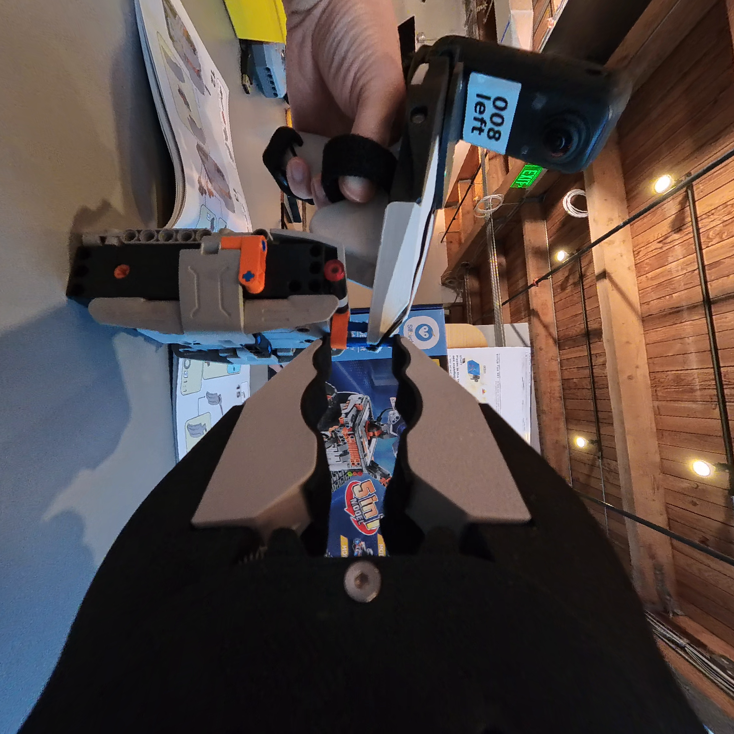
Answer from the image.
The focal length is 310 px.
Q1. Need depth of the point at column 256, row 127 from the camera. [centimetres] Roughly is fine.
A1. 39 centimetres

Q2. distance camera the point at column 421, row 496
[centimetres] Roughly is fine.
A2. 7 centimetres

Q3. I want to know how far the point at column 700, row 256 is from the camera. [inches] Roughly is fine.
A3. 91 inches

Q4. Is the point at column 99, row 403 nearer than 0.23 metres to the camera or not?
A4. yep

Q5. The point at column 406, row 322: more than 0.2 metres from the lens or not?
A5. yep

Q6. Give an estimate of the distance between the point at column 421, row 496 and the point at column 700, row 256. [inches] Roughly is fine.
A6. 137 inches

